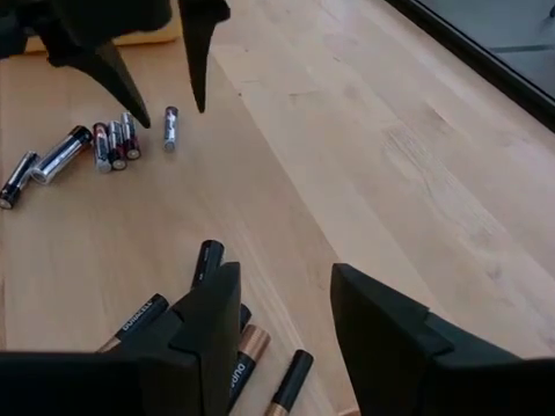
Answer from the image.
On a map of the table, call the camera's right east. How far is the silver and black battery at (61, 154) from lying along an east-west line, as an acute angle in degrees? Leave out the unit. 71
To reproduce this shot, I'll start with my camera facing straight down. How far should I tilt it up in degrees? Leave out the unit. 42
